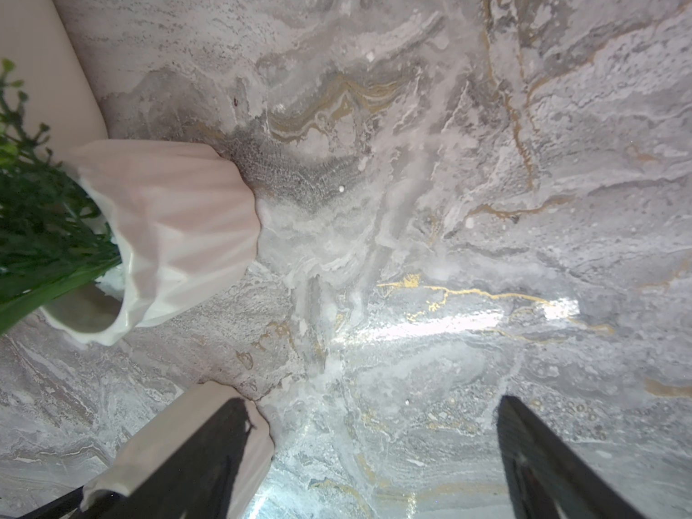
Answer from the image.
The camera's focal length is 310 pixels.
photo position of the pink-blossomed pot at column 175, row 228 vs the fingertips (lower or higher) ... higher
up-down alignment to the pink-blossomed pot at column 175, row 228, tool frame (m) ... 0.03 up
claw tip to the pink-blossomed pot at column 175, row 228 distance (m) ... 0.11
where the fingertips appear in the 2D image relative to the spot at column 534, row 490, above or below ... above
